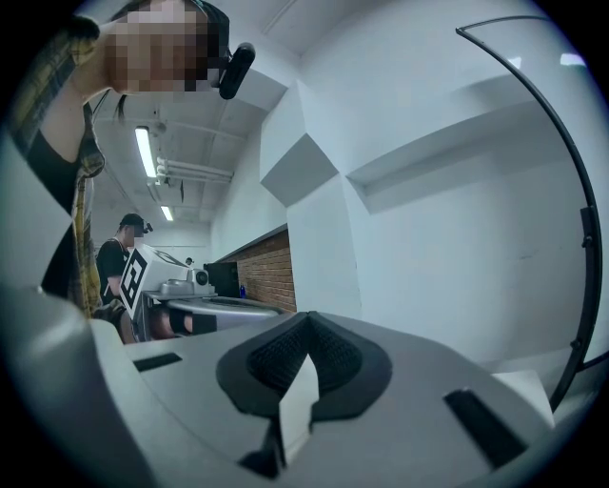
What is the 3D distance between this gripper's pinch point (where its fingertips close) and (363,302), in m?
0.446

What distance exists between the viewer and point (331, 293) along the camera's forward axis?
1.834ft

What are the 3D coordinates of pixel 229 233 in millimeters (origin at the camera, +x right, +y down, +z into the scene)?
(-1193, -105, 2121)

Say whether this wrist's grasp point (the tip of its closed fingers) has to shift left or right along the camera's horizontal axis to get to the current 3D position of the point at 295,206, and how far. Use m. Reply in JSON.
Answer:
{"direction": "left", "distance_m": 0.046}

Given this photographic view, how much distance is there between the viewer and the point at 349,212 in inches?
20.33

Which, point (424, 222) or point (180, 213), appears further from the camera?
point (180, 213)

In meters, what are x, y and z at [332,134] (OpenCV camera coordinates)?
(0.125, -0.486, 0.570)

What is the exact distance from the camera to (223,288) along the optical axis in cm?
142.5

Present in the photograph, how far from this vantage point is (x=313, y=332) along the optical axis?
3.77 inches

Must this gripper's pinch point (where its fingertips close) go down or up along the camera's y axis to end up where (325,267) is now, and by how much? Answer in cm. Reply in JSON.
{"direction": "down", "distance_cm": 5.8}

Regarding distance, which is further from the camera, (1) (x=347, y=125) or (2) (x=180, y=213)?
(2) (x=180, y=213)

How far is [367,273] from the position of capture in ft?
1.705

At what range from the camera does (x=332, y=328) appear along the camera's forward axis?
0.079m

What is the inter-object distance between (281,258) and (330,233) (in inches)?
30.23

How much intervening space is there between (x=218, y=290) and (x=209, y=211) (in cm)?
317.5

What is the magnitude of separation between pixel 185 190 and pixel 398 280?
3.922 meters

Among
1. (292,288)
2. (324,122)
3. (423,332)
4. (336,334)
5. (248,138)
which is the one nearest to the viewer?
(336,334)

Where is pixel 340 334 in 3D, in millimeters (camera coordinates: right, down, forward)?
(20, 53, 72)

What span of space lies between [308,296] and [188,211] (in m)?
4.466

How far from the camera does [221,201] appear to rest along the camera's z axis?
289.8cm

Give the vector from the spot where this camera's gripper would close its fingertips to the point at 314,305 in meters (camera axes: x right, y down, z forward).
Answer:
(0.049, 0.246, 0.523)

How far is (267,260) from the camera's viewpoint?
1.432 m

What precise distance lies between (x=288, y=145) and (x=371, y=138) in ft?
1.099

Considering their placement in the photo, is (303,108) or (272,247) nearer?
(303,108)

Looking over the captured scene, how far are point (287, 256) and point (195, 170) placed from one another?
7.616ft

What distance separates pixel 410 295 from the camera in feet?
1.591

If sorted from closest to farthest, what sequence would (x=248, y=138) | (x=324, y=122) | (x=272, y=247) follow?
(x=324, y=122) < (x=272, y=247) < (x=248, y=138)
